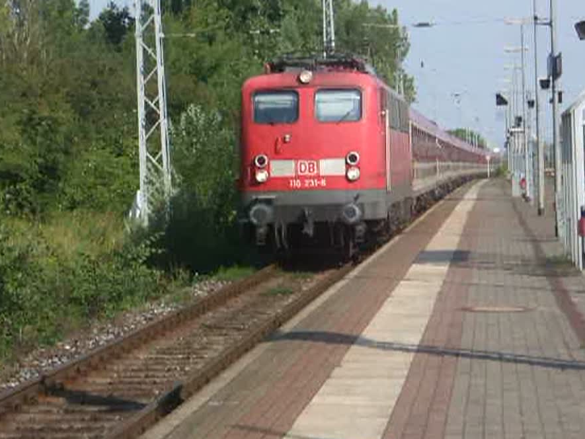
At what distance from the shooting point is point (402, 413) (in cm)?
1011

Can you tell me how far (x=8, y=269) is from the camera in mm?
17863

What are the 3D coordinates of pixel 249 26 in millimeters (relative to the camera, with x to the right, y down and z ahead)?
(-1901, -8555, 59638)

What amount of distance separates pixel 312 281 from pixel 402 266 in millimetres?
2341

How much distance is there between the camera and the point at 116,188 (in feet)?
119

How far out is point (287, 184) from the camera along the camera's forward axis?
75.2ft

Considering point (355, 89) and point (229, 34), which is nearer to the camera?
point (355, 89)

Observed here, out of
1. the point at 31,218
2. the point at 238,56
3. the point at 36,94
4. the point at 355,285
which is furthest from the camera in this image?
the point at 238,56

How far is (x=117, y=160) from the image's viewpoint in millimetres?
37396

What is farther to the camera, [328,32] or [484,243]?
[328,32]

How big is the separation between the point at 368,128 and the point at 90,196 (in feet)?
48.7

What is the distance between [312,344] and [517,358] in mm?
2407

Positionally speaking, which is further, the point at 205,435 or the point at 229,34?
the point at 229,34

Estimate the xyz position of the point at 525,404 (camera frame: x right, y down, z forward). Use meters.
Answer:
(1.79, 1.43, 10.38)

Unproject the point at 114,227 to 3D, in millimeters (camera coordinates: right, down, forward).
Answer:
(-4064, 188, 30719)

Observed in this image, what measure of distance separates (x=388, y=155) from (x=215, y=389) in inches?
540

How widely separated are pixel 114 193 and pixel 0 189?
472 cm

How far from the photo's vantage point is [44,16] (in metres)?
72.4

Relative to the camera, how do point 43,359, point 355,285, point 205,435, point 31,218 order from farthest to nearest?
1. point 31,218
2. point 355,285
3. point 43,359
4. point 205,435

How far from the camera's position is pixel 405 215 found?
3127cm

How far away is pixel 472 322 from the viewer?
51.5 feet

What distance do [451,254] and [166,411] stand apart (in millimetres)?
15812

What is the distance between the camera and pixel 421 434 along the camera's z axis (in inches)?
367
